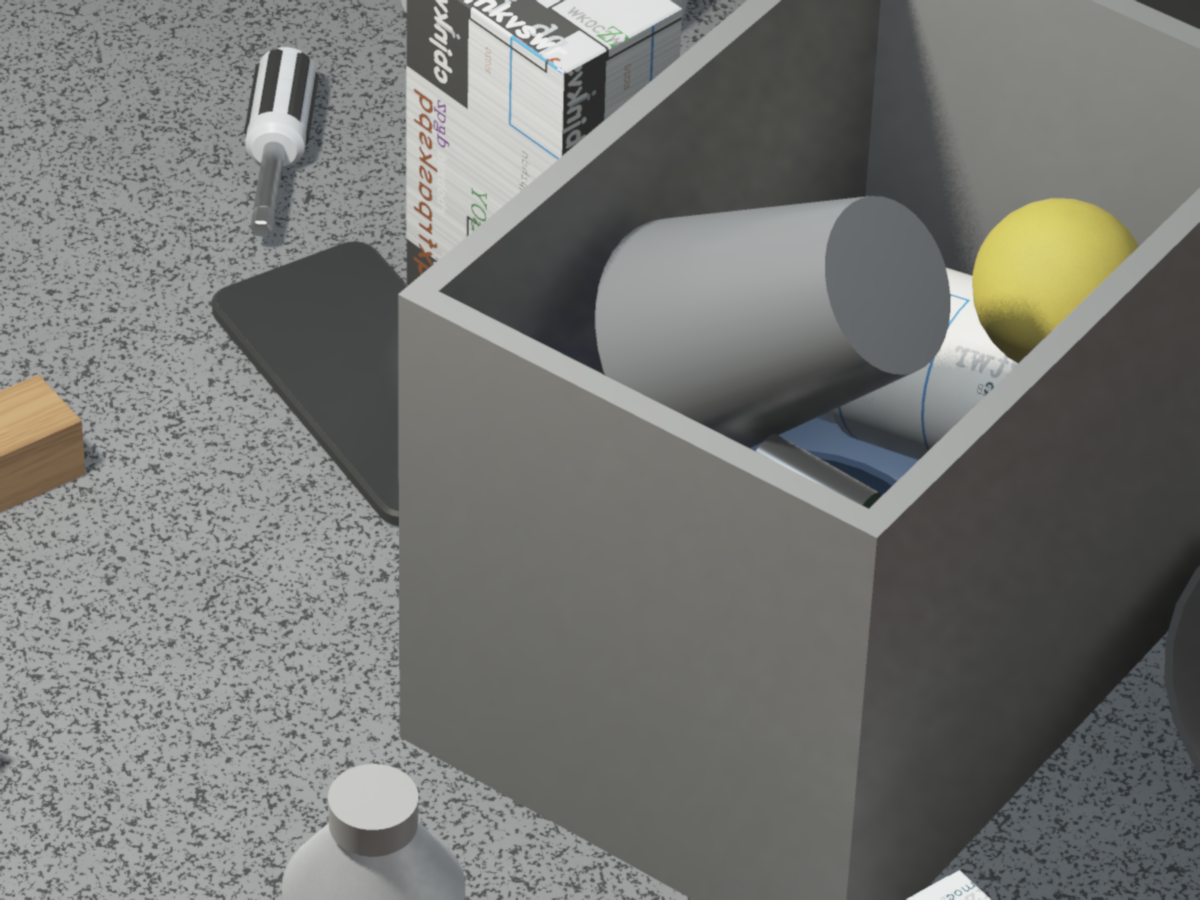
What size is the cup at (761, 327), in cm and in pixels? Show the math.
True size ≈ 12.7 cm
Edges: (598, 345), (950, 307)
Apparent size = √((950 - 598)² + (345 - 307)²) = 354 px
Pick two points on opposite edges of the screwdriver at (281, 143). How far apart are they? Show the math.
True size ≈ 2.5 cm
Edges: (246, 137), (304, 147)
Apparent size = √((304 - 246)² + (147 - 137)²) = 59 px
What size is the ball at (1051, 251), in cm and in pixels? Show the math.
True size ≈ 6.0 cm
Edges: (979, 322), (1097, 207)
Apparent size = √((1097 - 979)² + (322 - 207)²) = 165 px
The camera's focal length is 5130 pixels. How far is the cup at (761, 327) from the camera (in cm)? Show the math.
Distance from the camera = focal length × true size / apparent size = 5130 × 12.7 / 354 = 184.0 cm
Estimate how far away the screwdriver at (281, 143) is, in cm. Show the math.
Distance from the camera = focal length × true size / apparent size = 5130 × 2.5 / 59 = 217.4 cm
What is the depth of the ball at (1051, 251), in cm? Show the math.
Distance from the camera = focal length × true size / apparent size = 5130 × 6.0 / 165 = 186.5 cm
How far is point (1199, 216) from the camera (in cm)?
181.8
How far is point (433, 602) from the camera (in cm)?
186.5
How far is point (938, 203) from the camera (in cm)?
202.0
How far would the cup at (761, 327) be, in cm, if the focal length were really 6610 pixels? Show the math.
Distance from the camera = focal length × true size / apparent size = 6610 × 12.7 / 354 = 237.1 cm
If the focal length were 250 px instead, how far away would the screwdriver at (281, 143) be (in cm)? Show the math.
Distance from the camera = focal length × true size / apparent size = 250 × 2.5 / 59 = 10.6 cm
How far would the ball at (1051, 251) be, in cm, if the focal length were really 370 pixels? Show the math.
Distance from the camera = focal length × true size / apparent size = 370 × 6.0 / 165 = 13.5 cm
